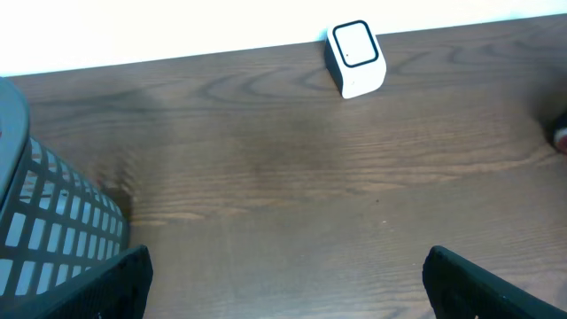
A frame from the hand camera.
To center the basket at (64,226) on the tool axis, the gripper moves 223 millimetres left and 115 millimetres down.
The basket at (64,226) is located 297 millimetres from the end effector's fingertips.
